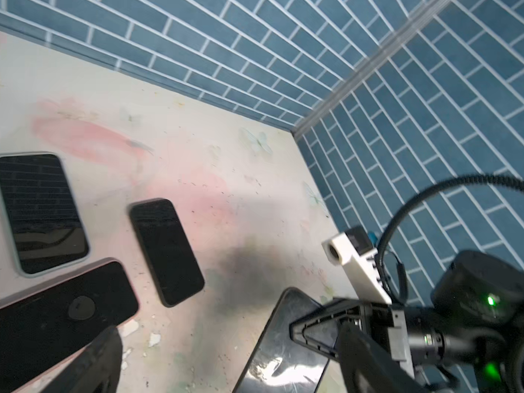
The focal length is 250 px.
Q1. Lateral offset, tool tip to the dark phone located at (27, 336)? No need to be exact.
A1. Left 0.20 m

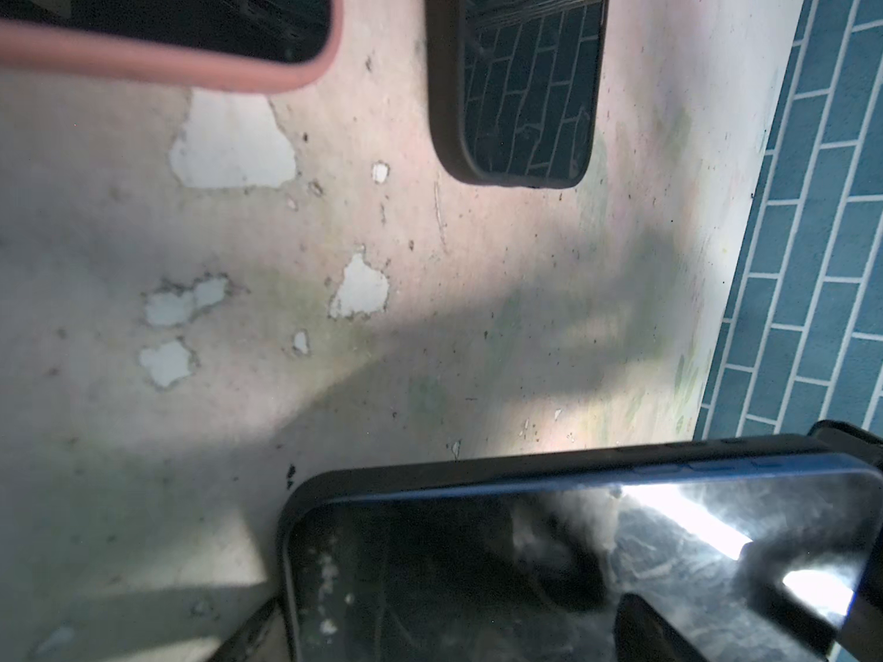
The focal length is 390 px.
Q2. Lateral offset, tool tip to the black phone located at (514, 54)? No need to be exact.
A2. Right 0.02 m

